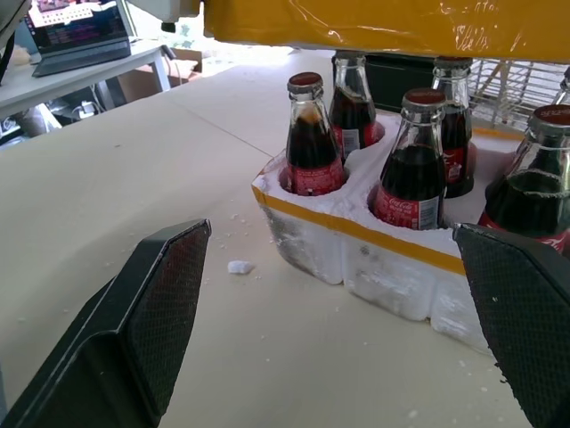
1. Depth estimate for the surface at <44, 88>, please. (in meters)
Roughly 1.123m from the viewpoint.
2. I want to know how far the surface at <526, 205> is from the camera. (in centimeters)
It's 21.7cm away.
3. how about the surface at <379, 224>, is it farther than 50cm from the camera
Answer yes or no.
no
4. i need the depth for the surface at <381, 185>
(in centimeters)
The depth is 26.9cm.
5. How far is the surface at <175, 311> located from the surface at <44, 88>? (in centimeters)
135.6cm
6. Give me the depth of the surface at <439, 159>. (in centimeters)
That's 24.5cm.
